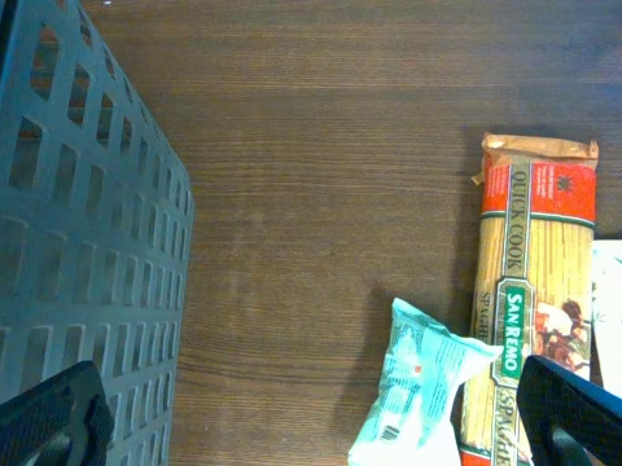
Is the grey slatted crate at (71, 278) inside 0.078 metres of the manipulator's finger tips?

No

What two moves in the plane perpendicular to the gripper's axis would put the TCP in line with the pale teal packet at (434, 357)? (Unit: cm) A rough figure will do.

9 centimetres to the right, then 14 centimetres down

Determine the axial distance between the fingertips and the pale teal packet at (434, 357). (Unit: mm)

166 millimetres

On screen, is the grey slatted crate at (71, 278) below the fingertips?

No

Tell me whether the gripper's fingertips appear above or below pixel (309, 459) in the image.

Above

